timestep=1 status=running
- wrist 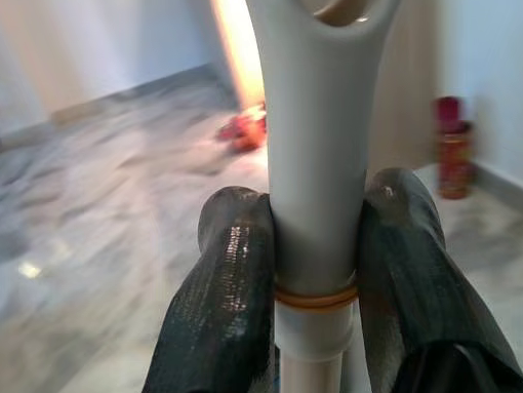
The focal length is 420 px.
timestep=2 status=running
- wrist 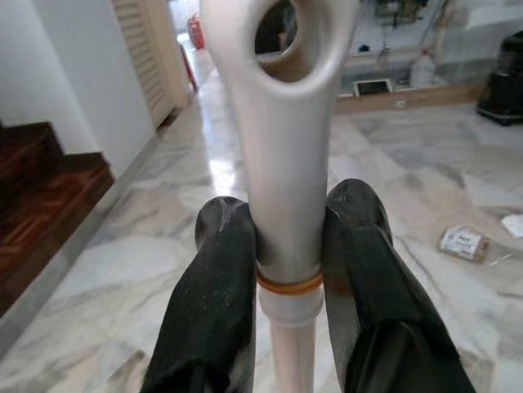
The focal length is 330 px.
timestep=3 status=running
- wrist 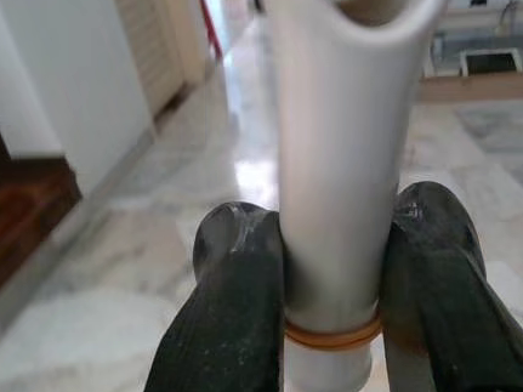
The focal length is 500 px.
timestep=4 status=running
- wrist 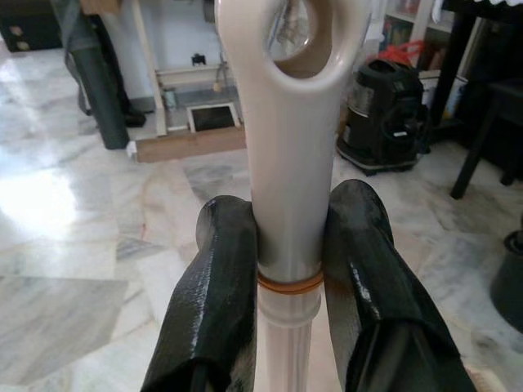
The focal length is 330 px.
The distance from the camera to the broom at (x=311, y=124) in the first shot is 7.2 cm.
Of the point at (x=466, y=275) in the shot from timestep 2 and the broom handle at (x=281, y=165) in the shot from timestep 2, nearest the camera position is the broom handle at (x=281, y=165) in the shot from timestep 2.
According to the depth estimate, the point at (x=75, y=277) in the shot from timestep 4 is 102.4 cm from the camera.
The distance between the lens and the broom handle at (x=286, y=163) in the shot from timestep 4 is 7.3 cm.
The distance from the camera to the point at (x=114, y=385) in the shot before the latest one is 105.6 cm.
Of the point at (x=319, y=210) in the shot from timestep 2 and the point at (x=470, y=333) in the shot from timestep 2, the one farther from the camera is the point at (x=470, y=333) in the shot from timestep 2.
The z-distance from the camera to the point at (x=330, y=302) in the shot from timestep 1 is 9.1 cm.
